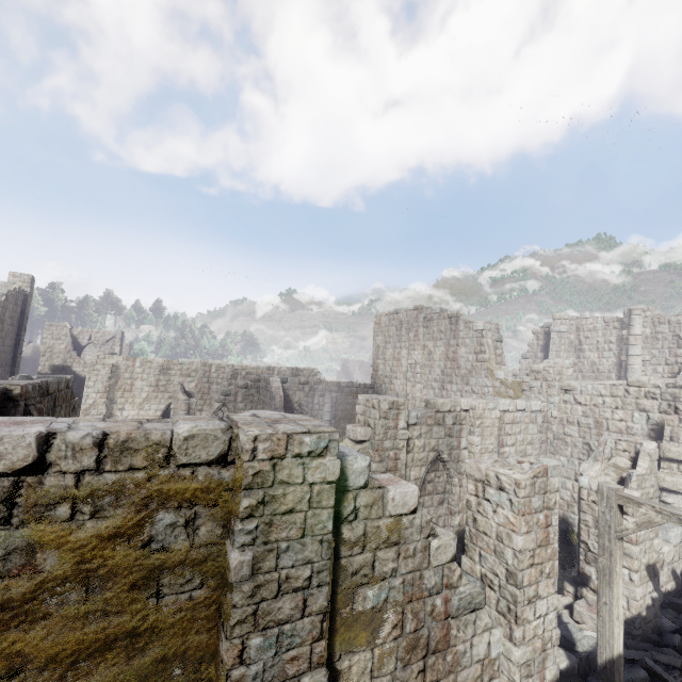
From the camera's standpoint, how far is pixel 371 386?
92.5ft

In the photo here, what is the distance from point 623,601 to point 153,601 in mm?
11089

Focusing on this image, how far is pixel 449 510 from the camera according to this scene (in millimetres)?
13016

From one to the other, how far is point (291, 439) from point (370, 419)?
7260 mm

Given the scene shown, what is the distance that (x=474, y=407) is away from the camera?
13.3 meters

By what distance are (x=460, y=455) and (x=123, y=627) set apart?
11.9 m

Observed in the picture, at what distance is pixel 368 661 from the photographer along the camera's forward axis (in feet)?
16.8

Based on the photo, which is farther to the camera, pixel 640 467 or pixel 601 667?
pixel 640 467

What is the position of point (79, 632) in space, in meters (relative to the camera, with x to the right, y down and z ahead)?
(-2.68, 2.99, 3.50)

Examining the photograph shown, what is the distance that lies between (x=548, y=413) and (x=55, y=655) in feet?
58.3

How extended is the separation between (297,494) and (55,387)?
396 inches

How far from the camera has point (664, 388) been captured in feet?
41.6

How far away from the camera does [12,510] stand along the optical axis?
10.8ft

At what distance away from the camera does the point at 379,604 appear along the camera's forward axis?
5273mm

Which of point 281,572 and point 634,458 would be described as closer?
point 281,572

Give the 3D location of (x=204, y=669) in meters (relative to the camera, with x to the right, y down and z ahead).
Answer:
(-1.61, 3.87, 4.02)

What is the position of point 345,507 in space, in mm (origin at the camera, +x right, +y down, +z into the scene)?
(71, 2468, 5047)

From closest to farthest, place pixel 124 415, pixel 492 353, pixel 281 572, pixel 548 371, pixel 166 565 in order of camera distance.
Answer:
pixel 166 565 < pixel 281 572 < pixel 548 371 < pixel 492 353 < pixel 124 415

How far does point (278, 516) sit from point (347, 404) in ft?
75.8

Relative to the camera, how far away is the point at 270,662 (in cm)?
410

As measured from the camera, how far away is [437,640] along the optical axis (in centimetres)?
580

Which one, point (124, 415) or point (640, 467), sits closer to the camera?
point (640, 467)

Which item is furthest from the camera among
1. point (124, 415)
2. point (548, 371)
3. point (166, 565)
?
point (124, 415)
